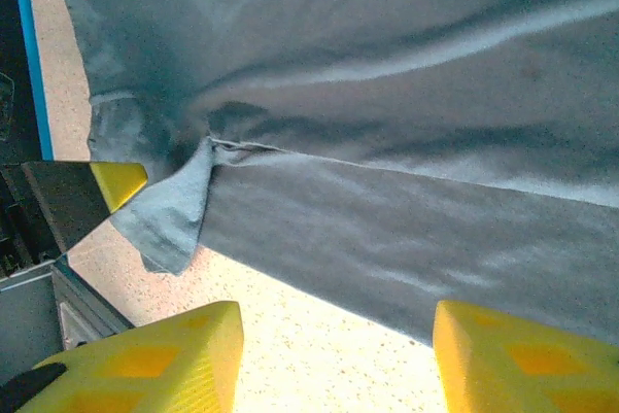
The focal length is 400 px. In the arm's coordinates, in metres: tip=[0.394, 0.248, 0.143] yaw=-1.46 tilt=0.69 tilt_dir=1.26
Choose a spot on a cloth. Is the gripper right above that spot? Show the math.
Cloth: pixel (397, 113)
Spot straight below the gripper: (498, 198)
Gap right in the picture ≈ -0.053 m
Gap up in the picture ≈ 0.039 m
Picture right, in the arm's axes = (cos(yaw), sin(yaw)) = (cos(-1.46), sin(-1.46)) = (0.111, -0.994)
Picture up, in the arm's axes = (-sin(yaw), cos(yaw)) = (0.994, 0.111)
Move = gap right × picture right + gap up × picture up = -0.053 × (0.111, -0.994) + 0.039 × (0.994, 0.111) = (0.033, 0.057) m
Goal = tip + move = (0.394, 0.248) + (0.033, 0.057) = (0.427, 0.305) m
Distance to move = √(0.033² + 0.057²) = 0.066 m
Lined up (within 0.02 m)? 0.066 ≥ 0.02, so no
